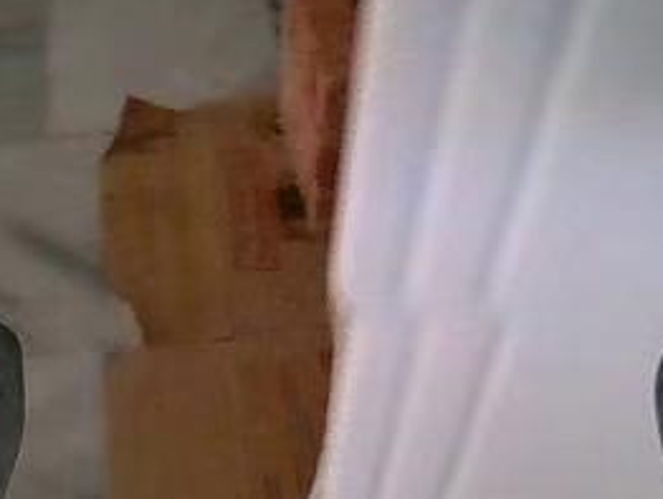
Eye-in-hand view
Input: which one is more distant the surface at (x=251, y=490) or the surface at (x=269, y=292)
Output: The surface at (x=269, y=292).
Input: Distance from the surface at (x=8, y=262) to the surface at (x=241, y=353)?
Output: 10.2 inches.
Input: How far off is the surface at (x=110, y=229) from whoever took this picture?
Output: 40.6 inches.
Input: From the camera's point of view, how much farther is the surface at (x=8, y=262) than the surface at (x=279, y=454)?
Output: 5.2 inches.
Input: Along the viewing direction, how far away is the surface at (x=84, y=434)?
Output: 34.4 inches.
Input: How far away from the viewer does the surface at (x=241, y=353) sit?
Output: 36.7 inches.
